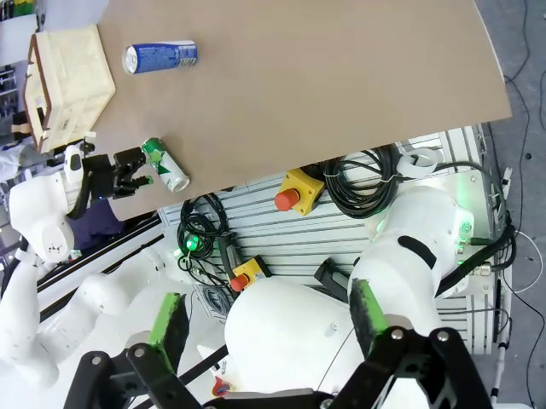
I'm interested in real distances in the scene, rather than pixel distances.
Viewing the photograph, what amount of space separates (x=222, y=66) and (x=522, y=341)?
5.877ft

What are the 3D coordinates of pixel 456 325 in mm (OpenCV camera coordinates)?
(384, 241, 539)

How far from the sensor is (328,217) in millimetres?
657

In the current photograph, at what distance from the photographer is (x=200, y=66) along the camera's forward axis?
52.9cm

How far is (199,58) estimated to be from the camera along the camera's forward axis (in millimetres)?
520

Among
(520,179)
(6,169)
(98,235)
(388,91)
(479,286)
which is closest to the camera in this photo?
(388,91)

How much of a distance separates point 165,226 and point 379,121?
0.905 metres

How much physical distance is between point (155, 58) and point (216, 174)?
261 millimetres

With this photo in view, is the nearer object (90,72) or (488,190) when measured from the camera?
(488,190)

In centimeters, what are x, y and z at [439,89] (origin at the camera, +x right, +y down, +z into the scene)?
(19.7, -14.4, 31.2)

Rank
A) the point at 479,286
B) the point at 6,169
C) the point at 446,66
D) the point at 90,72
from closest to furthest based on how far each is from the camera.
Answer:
the point at 446,66, the point at 479,286, the point at 90,72, the point at 6,169

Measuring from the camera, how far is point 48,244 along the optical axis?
46.3 cm

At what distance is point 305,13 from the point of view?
1.212 feet

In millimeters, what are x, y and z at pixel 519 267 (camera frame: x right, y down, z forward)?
(1124, 264, 1078)

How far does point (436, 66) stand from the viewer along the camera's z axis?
0.303 meters

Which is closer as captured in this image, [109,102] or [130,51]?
[130,51]

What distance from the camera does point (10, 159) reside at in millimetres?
3169

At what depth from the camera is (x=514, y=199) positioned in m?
1.047

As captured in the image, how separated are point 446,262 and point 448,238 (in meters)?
0.041

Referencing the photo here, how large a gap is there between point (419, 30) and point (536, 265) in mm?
1328

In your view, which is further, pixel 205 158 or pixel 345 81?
pixel 205 158

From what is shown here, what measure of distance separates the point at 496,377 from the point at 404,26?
0.740 m

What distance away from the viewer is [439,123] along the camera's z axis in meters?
0.330
